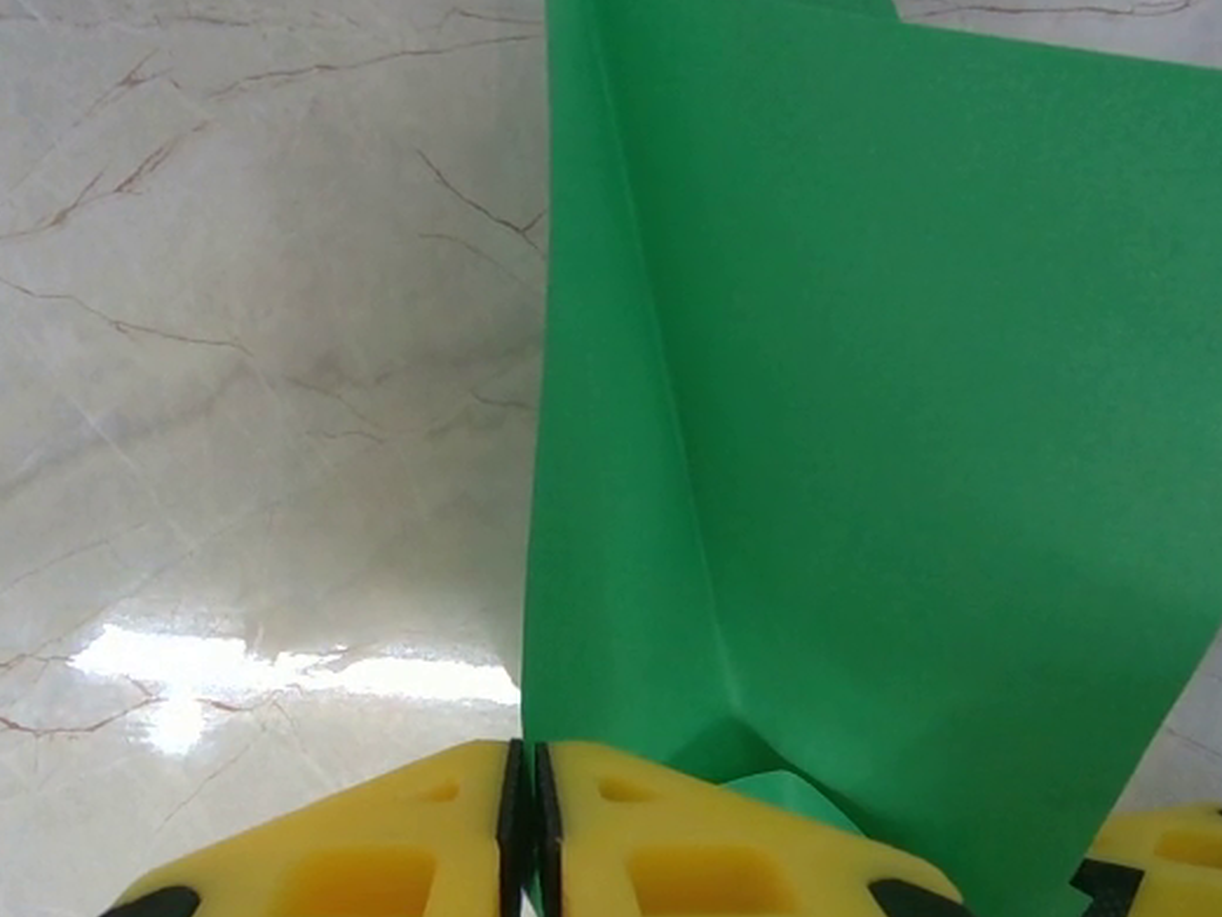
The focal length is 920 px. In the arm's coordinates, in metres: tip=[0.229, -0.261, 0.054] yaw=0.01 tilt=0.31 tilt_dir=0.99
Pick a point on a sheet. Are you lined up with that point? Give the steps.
Sheet: at (887, 341)
Going straight down, the gripper lands at: (480, 636)
Error right in the picture ≈ 0.055 m
Error up in the picture ≈ 0.041 m
Picture right, in the arm's axes = (cos(yaw), sin(yaw)) = (cos(0.01), sin(0.01)) = (1.000, 0.010)
Picture up, in the arm's axes = (-sin(yaw), cos(yaw)) = (-0.010, 1.000)
Move = error right × picture right + error up × picture up = 0.055 × (1.000, 0.010) + 0.041 × (-0.010, 1.000) = (0.055, 0.042) m
New position = tip + move = (0.229, -0.261) + (0.055, 0.042) = (0.284, -0.219) m
Length of the move = √(0.055² + 0.042²) = 0.069 m
Lined up (within 0.02 m)? 0.069 ≥ 0.02, so no
